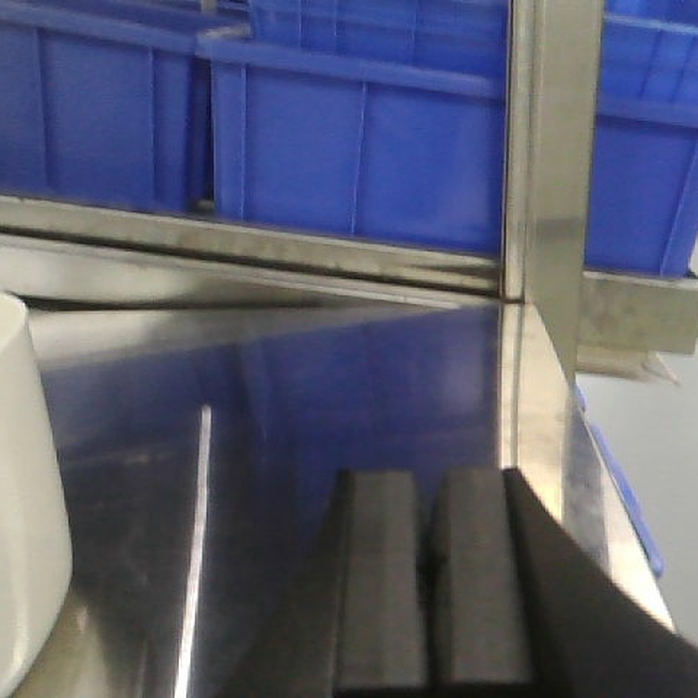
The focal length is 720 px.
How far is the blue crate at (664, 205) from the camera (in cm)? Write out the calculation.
Actual size ≈ 14.5 cm
Opposite edges: (657, 274), (676, 105)
Size in pixels = sqrt((676 - 657)^2 + (274 - 105)^2) = 170 px
Distance from the camera = focal length * actual size / size in pixels = 720 * 14.5 / 170 = 61.4 cm
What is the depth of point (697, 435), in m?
2.086
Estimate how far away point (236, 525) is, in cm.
31.3
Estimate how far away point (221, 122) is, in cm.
59.7
